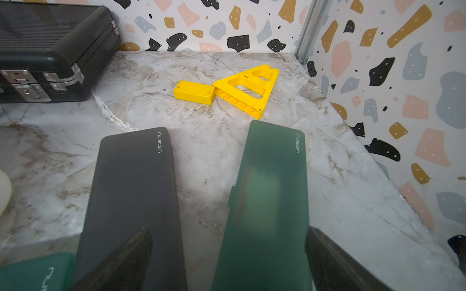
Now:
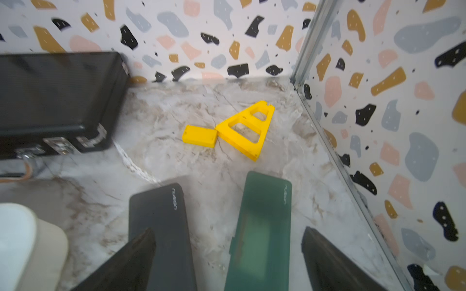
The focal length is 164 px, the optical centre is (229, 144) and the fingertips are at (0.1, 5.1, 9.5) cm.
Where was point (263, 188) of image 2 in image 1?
[270, 137]
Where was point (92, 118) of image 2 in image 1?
[65, 54]
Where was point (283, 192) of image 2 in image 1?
[295, 141]
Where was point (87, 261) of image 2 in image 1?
[34, 216]
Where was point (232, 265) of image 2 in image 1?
[232, 220]
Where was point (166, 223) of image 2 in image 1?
[145, 168]
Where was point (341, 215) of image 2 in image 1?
[364, 175]
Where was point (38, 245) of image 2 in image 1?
out of view
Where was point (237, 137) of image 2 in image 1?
[237, 92]
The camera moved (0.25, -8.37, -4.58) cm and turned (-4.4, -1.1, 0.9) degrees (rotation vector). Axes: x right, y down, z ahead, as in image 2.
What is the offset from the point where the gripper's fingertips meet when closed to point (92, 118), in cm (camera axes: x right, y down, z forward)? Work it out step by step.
Match in image 1: (65, 54)
Lens distortion: small
With the camera's turn undone = (65, 54) rotated by (4.4, 1.1, -0.9) degrees = (62, 42)
Shift in y = 42 - 118 = -76 px
Pixels from centre = 42 - 144 = -102 px
Depth = (focal length * move down - pixels from centre * move ahead) / shift = (164 * (-8.37) - (-102) * (-4.58)) / (-76) = (-1372.68 - 467.16) / (-76) = -1839.84 / (-76) = 24.2 cm
Right of the camera: about -20.4 cm
Down from the camera: about -3.6 cm
From the fingertips = (right, down, depth) - fingertips = (-20.4, -3.6, 24.2) - (0.1, 5.1, 9.5) = (-20.5, -8.7, 14.7) cm
Is that point where the fingertips would close? no
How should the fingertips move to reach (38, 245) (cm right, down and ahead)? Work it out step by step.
Match in image 1: out of view, so can't triangulate
Estimated depth: about 15.9 cm
Right of the camera: about -18.6 cm
Down from the camera: about 9.2 cm
From the fingertips = (right, down, depth) - fingertips = (-18.6, 9.2, 15.9) - (0.1, 5.1, 9.5) = (-18.7, 4.1, 6.4) cm
Is that point where the fingertips would close? no
